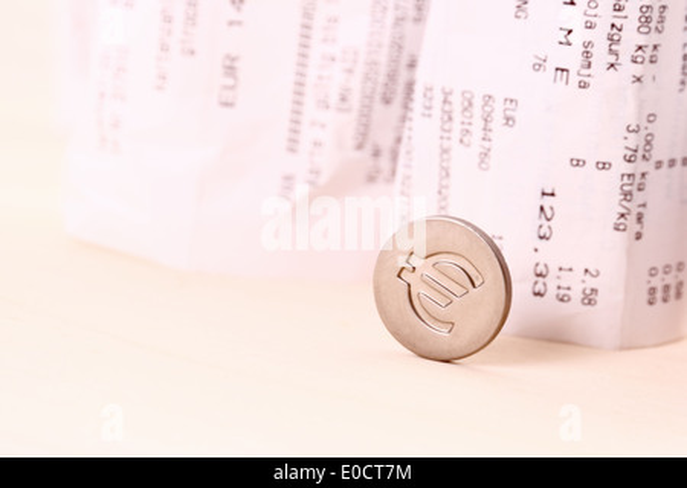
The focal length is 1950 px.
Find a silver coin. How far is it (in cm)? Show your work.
Position in the image: (441, 288)
Edges: (416, 221), (470, 354)
Size in the image = √((470 − 416)² + (354 − 221)²) = 144 px
True size ≈ 2.3 cm
Distance from the camera = focal length × true size / size in the image = 1950 × 2.3 / 144 = 31.1 cm
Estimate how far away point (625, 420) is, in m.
0.287
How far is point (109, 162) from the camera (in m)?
0.374
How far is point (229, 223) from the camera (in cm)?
35.9
